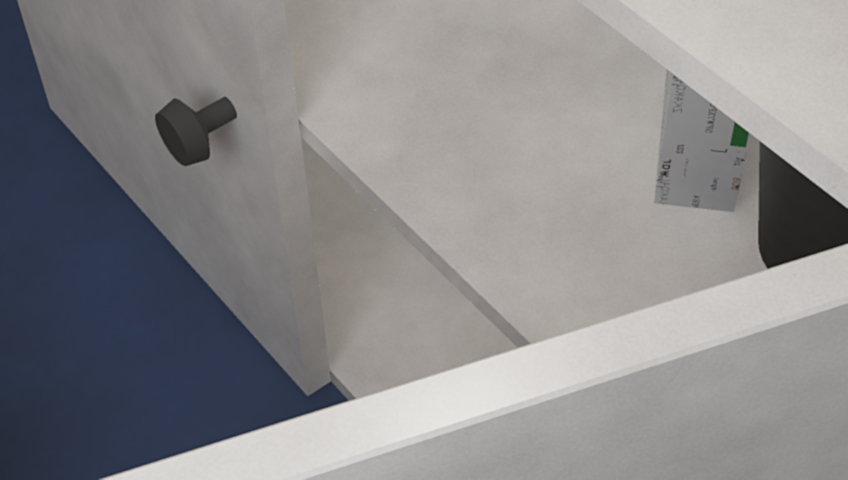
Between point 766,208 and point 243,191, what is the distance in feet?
0.771

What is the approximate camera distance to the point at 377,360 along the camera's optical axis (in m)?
0.731

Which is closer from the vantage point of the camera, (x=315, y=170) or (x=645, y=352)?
(x=645, y=352)

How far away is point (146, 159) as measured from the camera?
746mm

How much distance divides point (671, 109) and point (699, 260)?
5.9 centimetres

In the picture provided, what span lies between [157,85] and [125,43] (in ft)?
0.085

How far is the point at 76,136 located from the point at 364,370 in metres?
0.234

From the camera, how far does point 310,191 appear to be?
0.802 metres

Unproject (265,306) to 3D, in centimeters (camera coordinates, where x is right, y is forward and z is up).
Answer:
(-7.5, 70.8, -3.1)

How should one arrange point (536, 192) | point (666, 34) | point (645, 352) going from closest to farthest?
point (645, 352) < point (666, 34) < point (536, 192)

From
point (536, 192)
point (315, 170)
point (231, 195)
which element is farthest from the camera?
point (315, 170)

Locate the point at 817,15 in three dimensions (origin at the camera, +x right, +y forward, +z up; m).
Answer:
(0.097, 0.369, 0.055)

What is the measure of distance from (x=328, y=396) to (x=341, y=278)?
6.6 centimetres

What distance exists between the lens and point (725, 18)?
369 mm

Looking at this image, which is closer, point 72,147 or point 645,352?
point 645,352

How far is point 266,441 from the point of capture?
0.969 feet

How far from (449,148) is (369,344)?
182 mm

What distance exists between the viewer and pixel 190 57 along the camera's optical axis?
0.613 meters

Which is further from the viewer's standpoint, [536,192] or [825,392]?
[536,192]

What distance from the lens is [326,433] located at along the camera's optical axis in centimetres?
29.6

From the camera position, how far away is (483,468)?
313mm

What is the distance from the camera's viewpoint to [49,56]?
0.798 meters

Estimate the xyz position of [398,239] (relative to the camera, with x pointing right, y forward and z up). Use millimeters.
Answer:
(-13, 779, 0)
